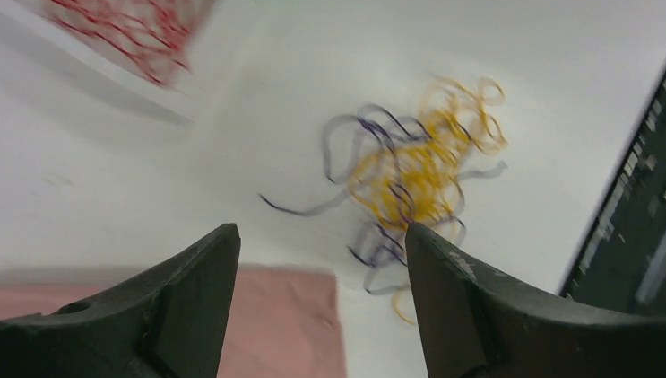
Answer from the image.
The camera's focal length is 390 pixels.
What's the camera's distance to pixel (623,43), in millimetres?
346 mm
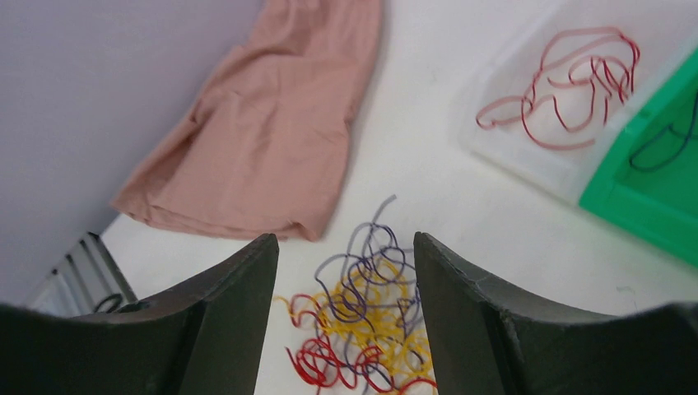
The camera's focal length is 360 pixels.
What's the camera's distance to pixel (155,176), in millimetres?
534 mm
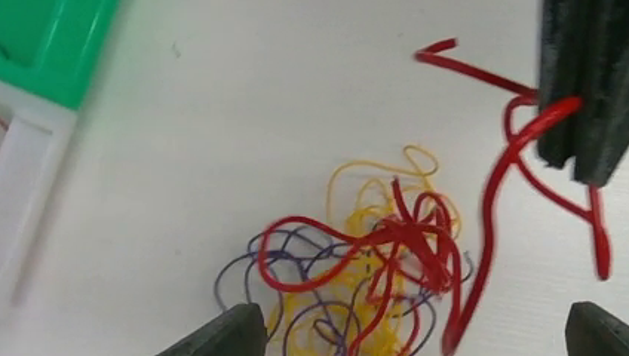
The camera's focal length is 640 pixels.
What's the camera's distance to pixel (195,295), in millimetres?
383 mm
